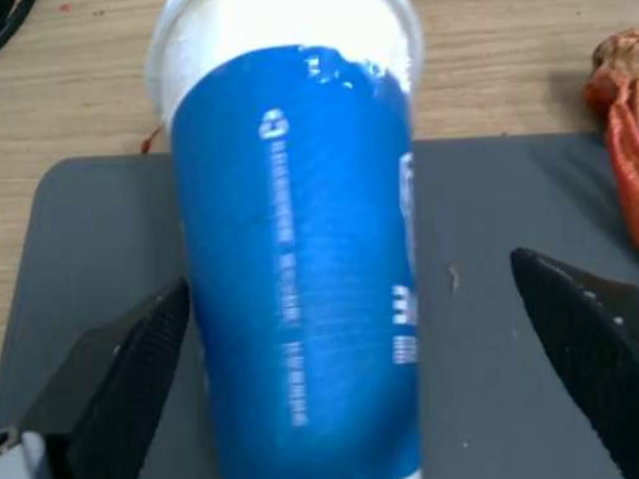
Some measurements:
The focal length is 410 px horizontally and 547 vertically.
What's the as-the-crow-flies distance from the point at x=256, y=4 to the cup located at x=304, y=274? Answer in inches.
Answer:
Estimated: 2.1 in.
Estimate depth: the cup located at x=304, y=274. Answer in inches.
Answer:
Its depth is about 3.9 in.
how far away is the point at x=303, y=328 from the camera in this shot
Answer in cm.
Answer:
The depth is 9.8 cm.
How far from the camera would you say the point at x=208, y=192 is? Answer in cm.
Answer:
Maybe 10.7 cm.
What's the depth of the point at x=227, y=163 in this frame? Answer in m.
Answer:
About 0.104 m.
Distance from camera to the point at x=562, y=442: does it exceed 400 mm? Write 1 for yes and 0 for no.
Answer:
0
